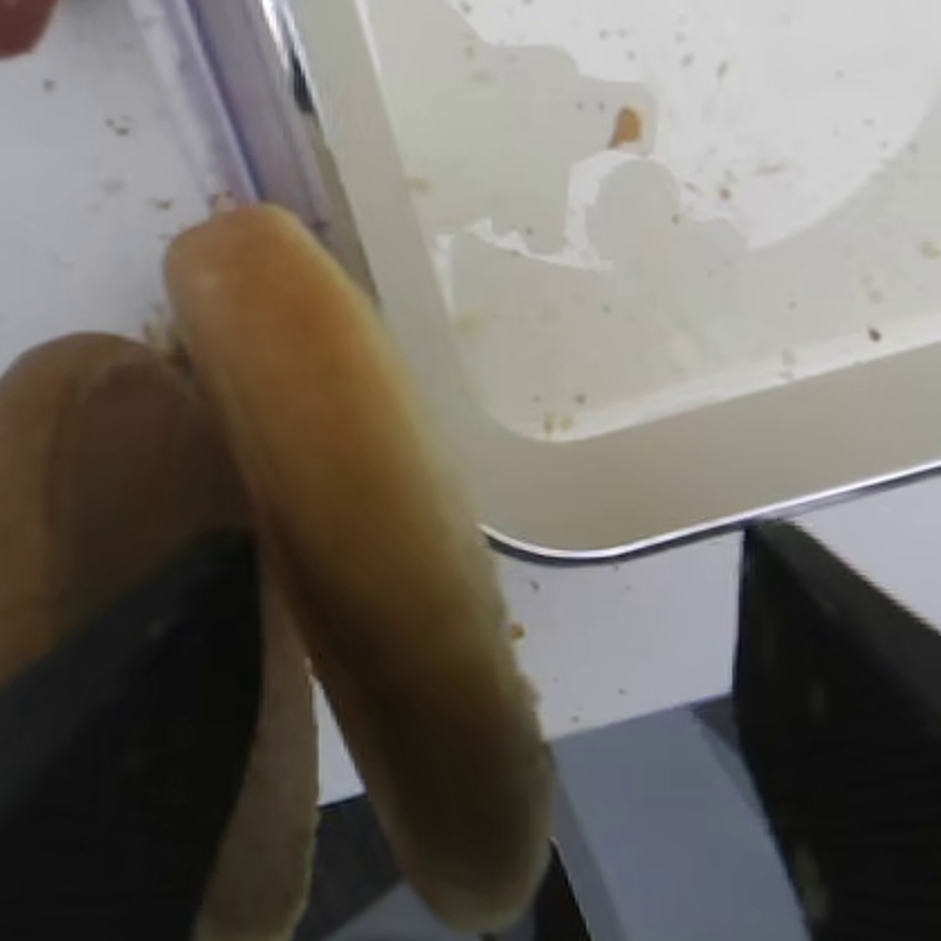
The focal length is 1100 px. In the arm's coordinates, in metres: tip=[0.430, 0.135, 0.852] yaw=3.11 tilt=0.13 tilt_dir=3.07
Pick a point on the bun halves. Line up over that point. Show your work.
Bun halves: pixel (335, 540)
Where the gripper would land: (501, 603)
Gap right in the image ≈ -0.018 m
Gap up in the image ≈ 0.017 m
Image right, in the arm's axes = (cos(yaw), sin(yaw)) = (cos(3.11), sin(3.11)) = (-1.000, 0.032)
Image up, in the arm's axes = (-sin(yaw), cos(yaw)) = (-0.032, -1.000)
Move = gap right × image right + gap up × image up = -0.018 × (-1.000, 0.032) + 0.017 × (-0.032, -1.000) = (0.017, -0.018) m
Target = tip + move = (0.430, 0.135) + (0.017, -0.018) = (0.447, 0.117) m
Distance to move = √(0.017² + (-0.018)²) = 0.025 m
Lined up already (within 0.02 m)? 0.025 ≥ 0.02, so no
